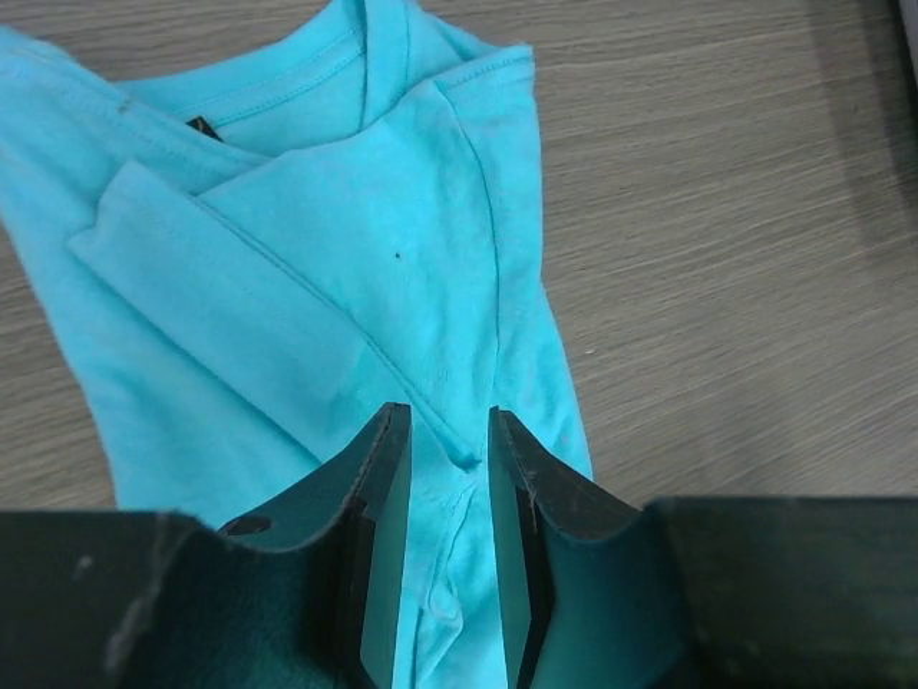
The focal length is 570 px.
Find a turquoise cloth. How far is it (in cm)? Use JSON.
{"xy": [266, 283], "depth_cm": 20.0}
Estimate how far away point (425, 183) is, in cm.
22.0
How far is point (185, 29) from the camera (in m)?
0.21
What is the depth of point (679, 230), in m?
0.28
